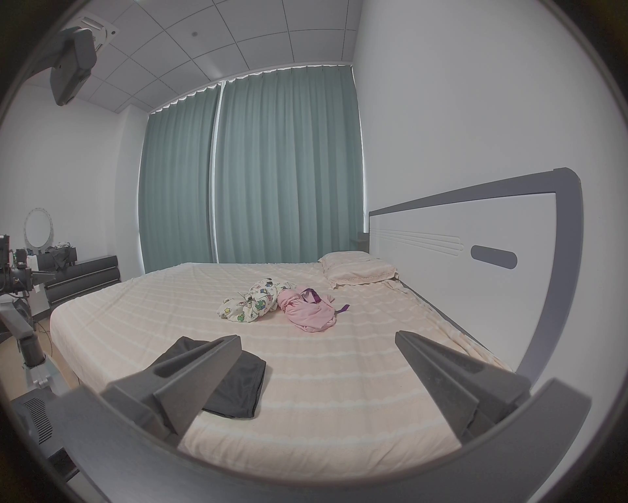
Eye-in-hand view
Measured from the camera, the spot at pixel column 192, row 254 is 198.0 cm away.
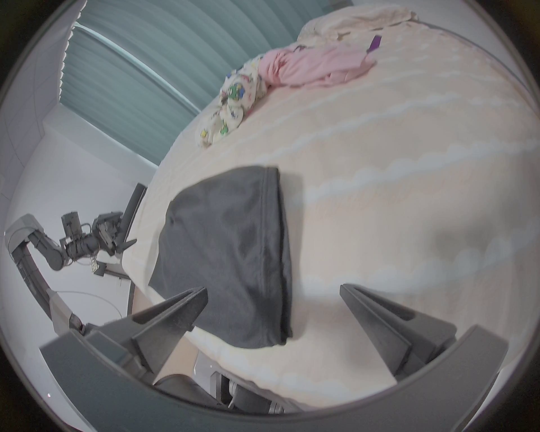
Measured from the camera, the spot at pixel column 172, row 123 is 152.1 cm away.
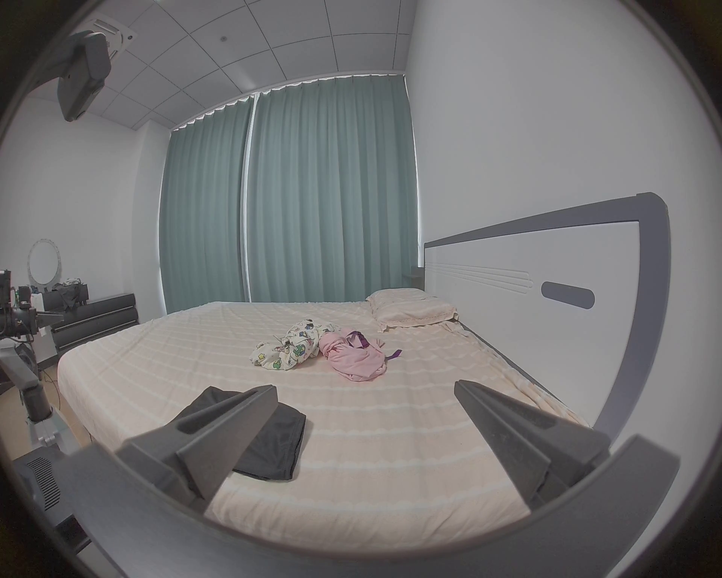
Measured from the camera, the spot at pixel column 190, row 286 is 198.6 cm away.
